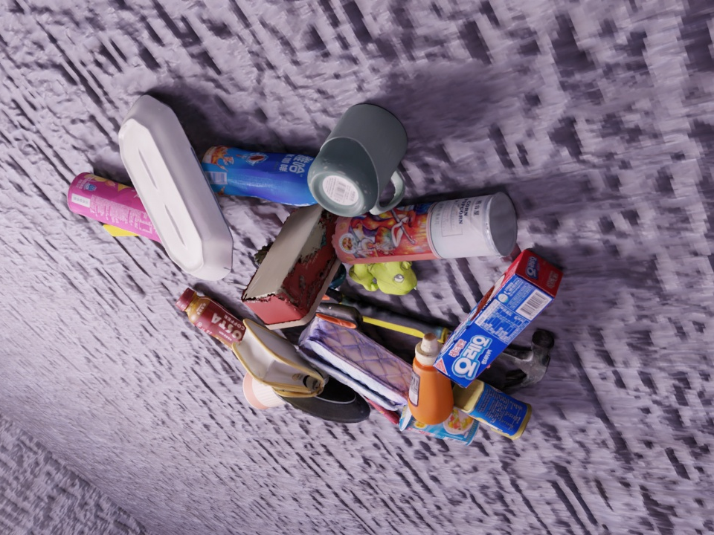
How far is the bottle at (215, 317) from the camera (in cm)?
122.5
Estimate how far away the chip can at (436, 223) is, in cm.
81.5
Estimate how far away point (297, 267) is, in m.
0.841
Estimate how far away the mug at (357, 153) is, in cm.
75.6
